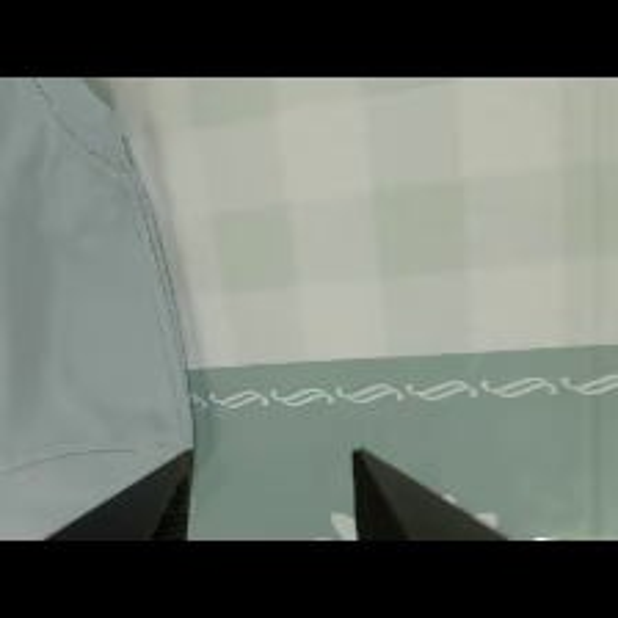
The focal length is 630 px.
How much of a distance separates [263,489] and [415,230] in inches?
6.78

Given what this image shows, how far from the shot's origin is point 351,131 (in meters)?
0.30

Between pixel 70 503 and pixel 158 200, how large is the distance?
8.17 inches

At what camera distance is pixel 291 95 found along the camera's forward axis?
0.991 feet

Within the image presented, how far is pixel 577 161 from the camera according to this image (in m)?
0.28

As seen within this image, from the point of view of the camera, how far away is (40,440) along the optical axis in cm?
40.5

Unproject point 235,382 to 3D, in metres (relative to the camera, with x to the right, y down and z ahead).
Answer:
(-0.018, 0.022, 0.358)

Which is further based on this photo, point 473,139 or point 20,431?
point 20,431

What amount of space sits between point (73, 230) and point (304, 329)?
0.14m

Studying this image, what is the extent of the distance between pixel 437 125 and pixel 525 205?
0.05 meters

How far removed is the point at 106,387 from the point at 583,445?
26.4 centimetres

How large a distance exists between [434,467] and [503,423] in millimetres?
44

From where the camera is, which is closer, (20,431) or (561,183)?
(561,183)

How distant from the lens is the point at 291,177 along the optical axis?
314 mm

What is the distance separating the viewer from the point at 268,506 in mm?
373

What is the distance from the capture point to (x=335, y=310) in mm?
330

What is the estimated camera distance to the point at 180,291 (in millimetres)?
350

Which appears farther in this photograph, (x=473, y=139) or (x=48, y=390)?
(x=48, y=390)

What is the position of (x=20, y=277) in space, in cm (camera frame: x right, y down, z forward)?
(-14.6, -3.9, 37.4)

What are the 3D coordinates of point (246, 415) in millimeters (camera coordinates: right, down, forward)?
(-12, 41, 363)

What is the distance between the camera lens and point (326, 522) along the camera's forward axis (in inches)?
14.39
